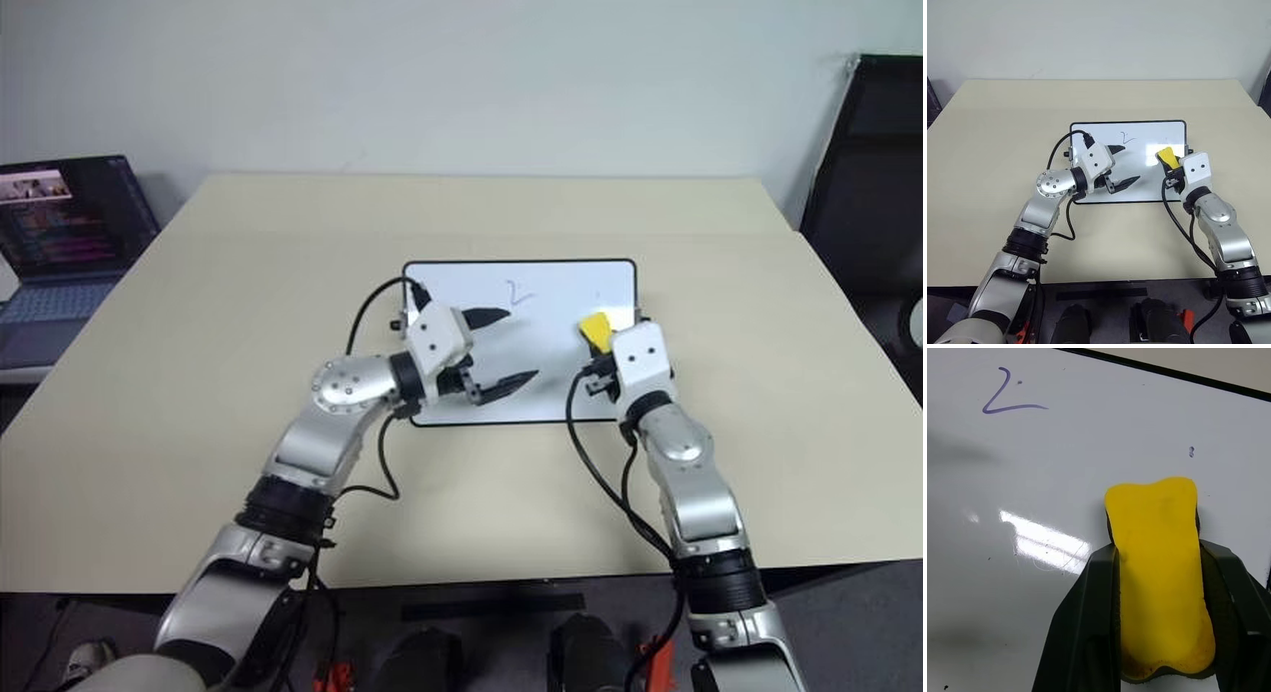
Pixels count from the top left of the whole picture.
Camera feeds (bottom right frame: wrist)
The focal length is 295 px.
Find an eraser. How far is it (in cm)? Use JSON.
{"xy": [1158, 578], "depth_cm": 9.2}
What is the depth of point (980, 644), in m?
0.11
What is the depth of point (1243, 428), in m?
0.14
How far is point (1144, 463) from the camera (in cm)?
14.0
